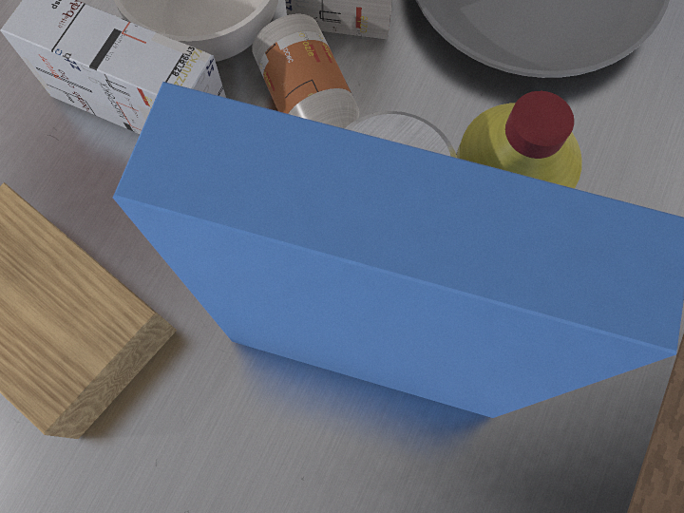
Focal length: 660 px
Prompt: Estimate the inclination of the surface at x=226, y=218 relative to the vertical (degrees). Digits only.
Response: 90

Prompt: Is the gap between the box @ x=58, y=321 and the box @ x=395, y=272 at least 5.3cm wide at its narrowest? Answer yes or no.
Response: No

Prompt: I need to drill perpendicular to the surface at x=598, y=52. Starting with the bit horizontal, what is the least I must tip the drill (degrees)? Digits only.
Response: 67

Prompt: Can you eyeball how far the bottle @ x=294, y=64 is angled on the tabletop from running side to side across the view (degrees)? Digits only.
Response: 67

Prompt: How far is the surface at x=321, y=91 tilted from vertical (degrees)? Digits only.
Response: 85

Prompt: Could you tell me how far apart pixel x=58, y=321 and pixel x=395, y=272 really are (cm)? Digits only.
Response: 25.3

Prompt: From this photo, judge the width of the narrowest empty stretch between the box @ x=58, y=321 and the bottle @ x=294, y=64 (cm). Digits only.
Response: 13.4

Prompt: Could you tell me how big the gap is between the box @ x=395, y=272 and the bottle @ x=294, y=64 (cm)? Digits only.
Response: 7.5

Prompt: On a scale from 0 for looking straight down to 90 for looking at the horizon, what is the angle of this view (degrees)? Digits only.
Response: 18

